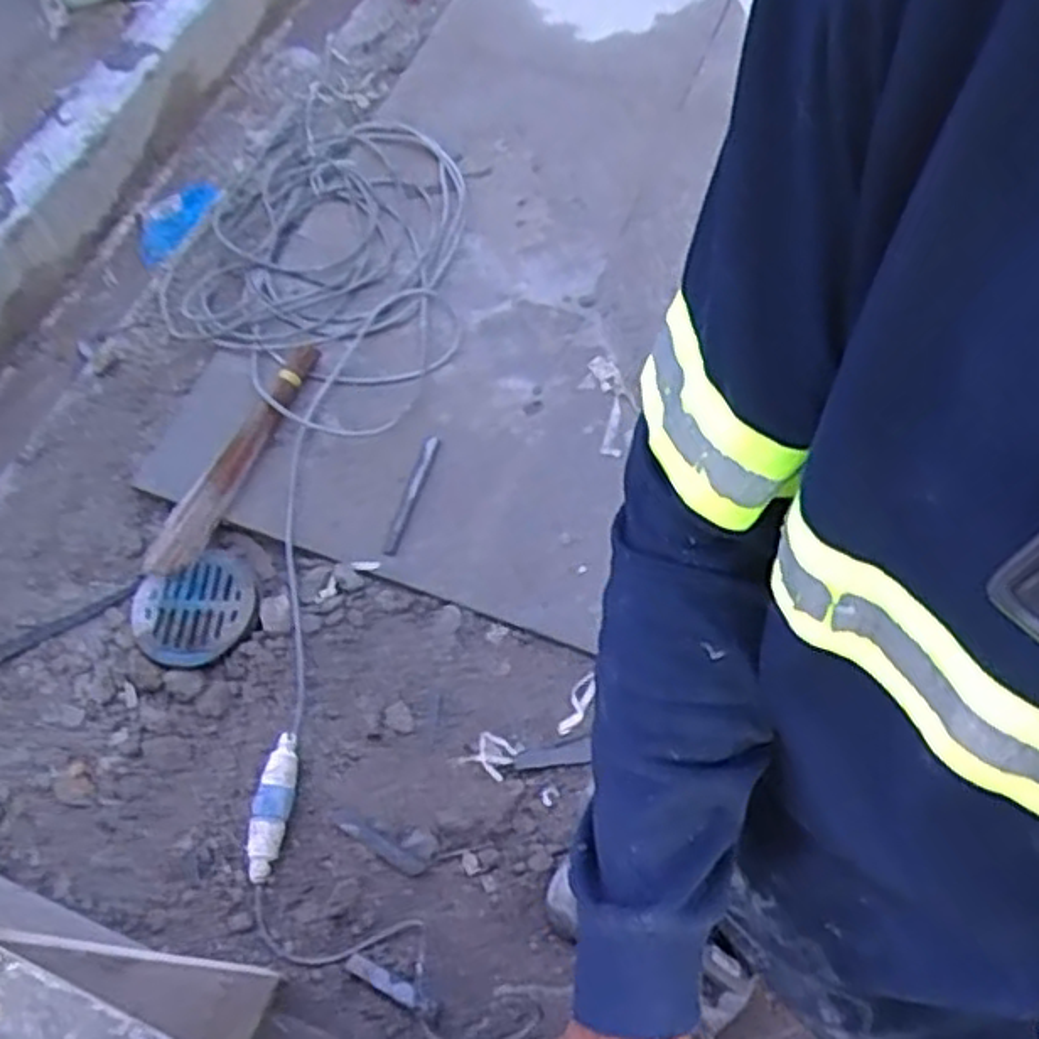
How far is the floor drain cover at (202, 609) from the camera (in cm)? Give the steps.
Endpoints: (130, 607), (259, 607)
Physical size ~ 20.1 cm
Size in the image = 259 - 130 = 129 px
Focal length ~ 940 px
Depth = focal length * physical size / size in the image = 940 * 20.1 / 129 = 146.5 cm
